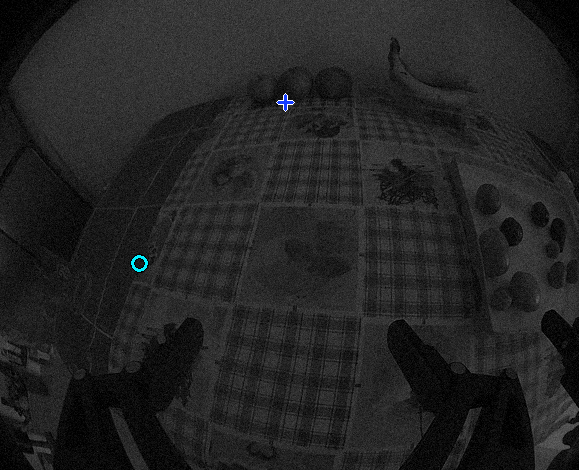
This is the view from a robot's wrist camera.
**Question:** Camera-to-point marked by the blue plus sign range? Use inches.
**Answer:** 15.5 inches.

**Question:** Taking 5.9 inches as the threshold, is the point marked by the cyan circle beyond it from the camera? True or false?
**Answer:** True.

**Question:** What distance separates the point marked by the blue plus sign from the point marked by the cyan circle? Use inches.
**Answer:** 16.3 inches.

